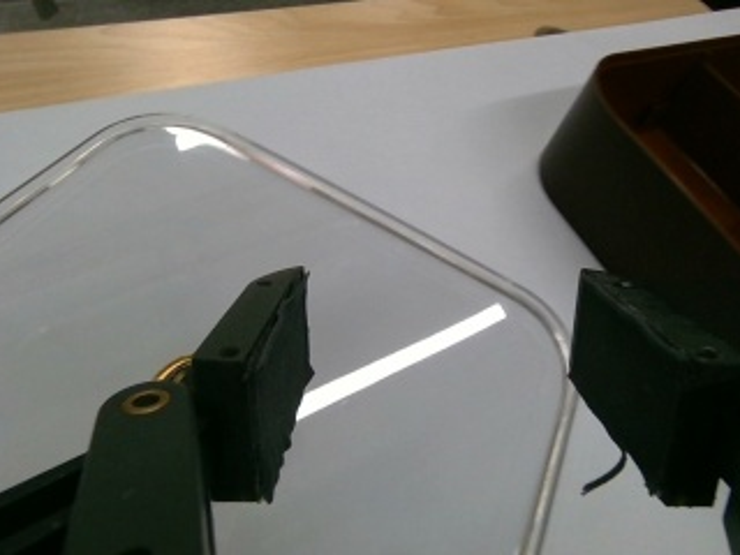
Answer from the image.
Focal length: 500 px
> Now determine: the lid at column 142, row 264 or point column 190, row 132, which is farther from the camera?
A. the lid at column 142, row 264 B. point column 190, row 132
B.
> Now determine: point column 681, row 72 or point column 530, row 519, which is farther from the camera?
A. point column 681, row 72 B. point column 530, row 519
A.
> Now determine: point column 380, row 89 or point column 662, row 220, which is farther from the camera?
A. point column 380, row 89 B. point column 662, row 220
A.
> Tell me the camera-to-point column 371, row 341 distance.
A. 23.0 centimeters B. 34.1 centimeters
A.
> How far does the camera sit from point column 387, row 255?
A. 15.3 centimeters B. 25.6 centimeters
B.
